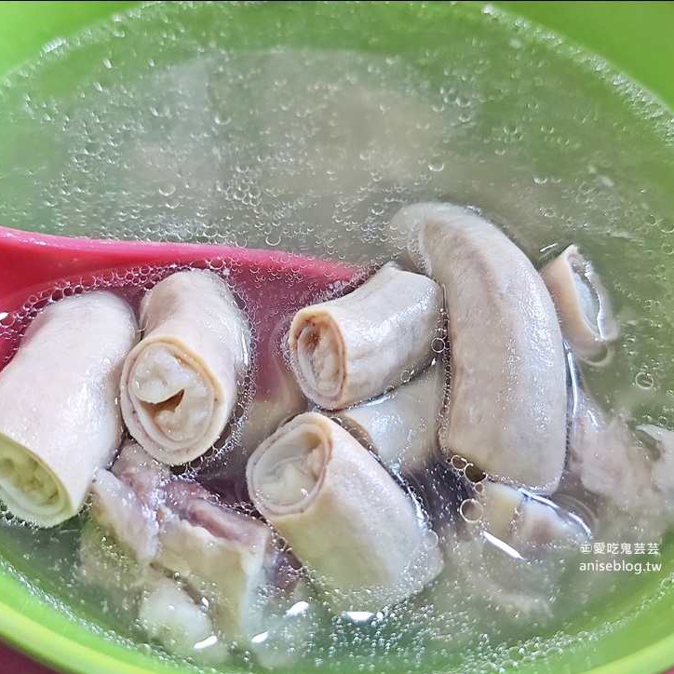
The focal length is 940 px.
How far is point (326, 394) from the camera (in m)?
0.16
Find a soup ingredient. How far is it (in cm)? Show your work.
Location: (504, 341)
Edge pixels: (451, 207), (538, 489)
Size in pixels = sqrt((538 - 451)^2 + (489 - 207)^2) = 295 px
Actual size ≈ 4.8 cm
Depth = focal length * actual size / size in pixels = 940 * 4.8 / 295 = 15.3 cm
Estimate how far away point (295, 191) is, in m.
0.20
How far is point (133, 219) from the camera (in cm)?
19.2
